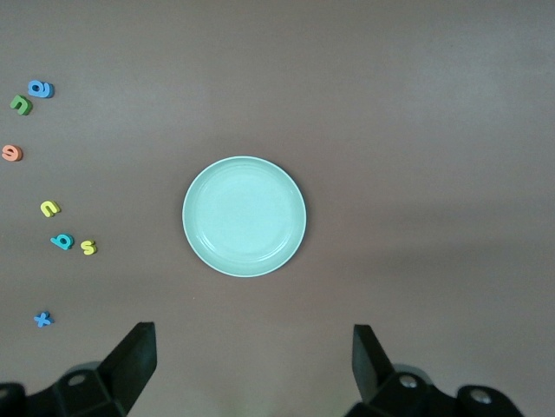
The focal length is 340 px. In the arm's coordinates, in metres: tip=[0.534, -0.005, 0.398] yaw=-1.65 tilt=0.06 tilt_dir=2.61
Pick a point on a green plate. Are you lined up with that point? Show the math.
Green plate: at (244, 217)
Going straight down, the gripper lands at: (277, 205)
Offset right in the image ≈ -0.054 m
Offset up in the image ≈ -0.019 m
Image right, in the arm's axes = (cos(yaw), sin(yaw)) = (cos(-1.65), sin(-1.65)) = (-0.079, -0.997)
Image up, in the arm's axes = (-sin(yaw), cos(yaw)) = (0.997, -0.079)
Move = offset right × image right + offset up × image up = -0.054 × (-0.079, -0.997) + (-0.019) × (0.997, -0.079) = (-0.015, 0.055) m
New position = tip + move = (0.534, -0.005) + (-0.015, 0.055) = (0.519, 0.050) m
Length of the move = √((-0.015)² + 0.055²) = 0.057 m
Lined up (within 0.02 m)? 0.057 ≥ 0.02, so no
